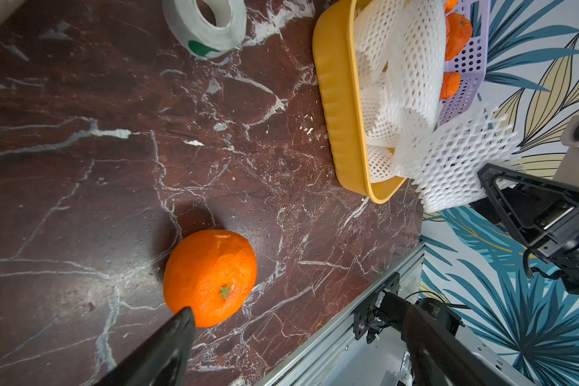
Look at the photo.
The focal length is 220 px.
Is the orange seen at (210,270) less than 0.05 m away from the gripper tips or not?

nope

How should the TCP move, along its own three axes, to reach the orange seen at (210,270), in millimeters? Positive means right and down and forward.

-67, 34, 59

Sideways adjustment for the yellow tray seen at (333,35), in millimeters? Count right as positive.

35

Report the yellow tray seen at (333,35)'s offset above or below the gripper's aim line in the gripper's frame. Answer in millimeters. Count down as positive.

-122

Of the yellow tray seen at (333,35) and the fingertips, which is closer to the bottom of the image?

the fingertips

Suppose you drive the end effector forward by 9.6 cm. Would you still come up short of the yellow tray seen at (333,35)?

yep

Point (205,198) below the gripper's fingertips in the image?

nope

